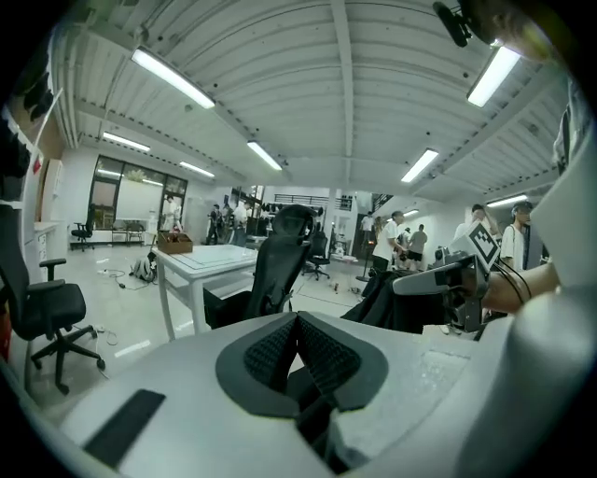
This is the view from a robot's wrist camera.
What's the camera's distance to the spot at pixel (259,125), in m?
It's 2.19 meters away.
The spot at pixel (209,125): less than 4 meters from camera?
yes
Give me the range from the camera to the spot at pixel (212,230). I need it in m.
Its depth is about 4.62 meters.
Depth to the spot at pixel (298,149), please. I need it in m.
About 2.97 meters from the camera.
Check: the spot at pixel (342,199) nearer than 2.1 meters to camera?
no
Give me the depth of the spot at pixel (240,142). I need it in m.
Depth: 2.79 meters.
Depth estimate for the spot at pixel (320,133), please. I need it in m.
I'd estimate 2.28 meters.
